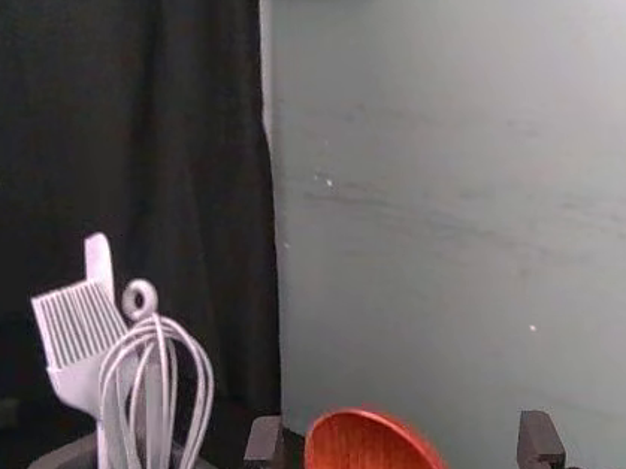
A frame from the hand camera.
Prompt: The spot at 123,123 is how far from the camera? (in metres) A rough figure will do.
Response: About 0.82 m from the camera.

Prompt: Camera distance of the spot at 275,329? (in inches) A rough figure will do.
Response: Looks like 39 in.

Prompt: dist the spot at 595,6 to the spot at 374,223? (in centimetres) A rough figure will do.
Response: The distance is about 39 cm.

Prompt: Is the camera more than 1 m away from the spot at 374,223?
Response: no

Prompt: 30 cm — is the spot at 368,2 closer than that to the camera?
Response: no

